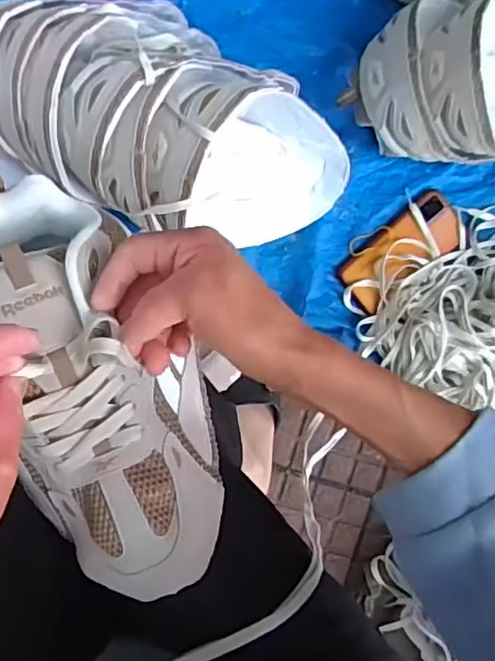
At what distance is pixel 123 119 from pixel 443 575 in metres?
0.459

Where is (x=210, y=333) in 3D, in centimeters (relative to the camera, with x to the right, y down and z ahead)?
(-1.9, 0.4, 29.1)

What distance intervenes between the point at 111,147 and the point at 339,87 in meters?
0.312

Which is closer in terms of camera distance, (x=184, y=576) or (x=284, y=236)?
(x=184, y=576)

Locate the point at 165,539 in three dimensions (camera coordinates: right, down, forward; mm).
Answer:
(-46, 118, 316)

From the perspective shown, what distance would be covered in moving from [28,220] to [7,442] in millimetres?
159

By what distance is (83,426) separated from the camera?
1.052ft

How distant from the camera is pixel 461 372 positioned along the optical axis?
72.6 cm

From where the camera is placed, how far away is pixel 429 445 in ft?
0.969

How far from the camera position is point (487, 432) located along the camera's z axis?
29.6 cm

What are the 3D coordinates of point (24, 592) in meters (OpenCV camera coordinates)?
(-0.161, 0.190, 0.397)

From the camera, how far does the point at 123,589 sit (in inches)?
13.06

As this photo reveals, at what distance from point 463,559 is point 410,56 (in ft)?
1.724

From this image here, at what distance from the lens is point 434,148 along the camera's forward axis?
0.690 meters

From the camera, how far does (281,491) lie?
2.412ft

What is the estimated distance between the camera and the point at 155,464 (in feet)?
1.079

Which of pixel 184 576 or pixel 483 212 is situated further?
pixel 483 212

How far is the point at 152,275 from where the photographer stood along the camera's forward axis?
0.323m

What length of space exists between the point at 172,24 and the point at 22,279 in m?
0.426

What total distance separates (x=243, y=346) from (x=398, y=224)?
521 mm
